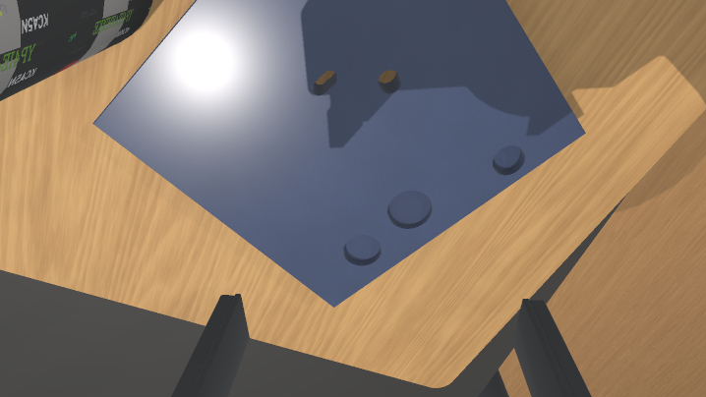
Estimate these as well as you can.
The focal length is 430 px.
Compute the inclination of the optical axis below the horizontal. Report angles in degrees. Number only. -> 60
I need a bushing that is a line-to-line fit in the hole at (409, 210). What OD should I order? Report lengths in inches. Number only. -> 0.9
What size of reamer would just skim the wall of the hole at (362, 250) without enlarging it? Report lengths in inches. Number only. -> 0.8
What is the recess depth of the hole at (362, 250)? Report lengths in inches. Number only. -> 0.2
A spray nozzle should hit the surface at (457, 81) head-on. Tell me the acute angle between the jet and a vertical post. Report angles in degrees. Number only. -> 0
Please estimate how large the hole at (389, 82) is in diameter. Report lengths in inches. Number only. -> 0.4
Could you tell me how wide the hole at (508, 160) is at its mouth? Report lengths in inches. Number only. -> 0.6
